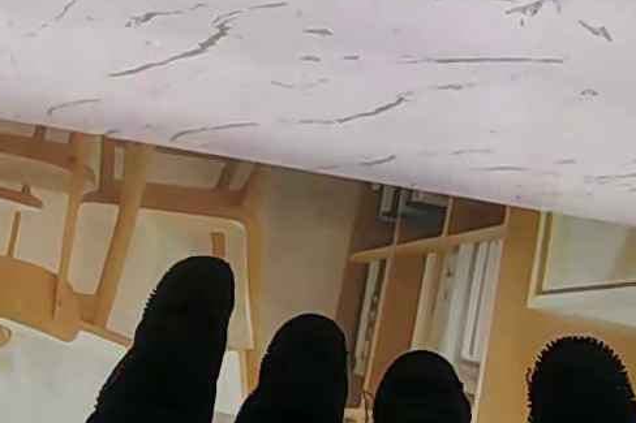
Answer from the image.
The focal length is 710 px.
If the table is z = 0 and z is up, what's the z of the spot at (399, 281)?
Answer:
Its height is 5.9 cm.
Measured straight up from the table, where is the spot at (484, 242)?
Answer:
It's 2.0 cm up.
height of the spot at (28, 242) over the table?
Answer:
Its height is 9.1 cm.
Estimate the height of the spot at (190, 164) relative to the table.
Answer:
It's 0.0 cm up.
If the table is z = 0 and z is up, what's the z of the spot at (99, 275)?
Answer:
It's 10.5 cm up.
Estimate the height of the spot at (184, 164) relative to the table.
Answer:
Its height is 0.0 cm.
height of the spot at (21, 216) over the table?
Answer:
Its height is 7.0 cm.
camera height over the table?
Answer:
The camera is at 8.2 cm.
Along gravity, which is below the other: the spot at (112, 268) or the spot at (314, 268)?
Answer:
The spot at (314, 268) is lower.
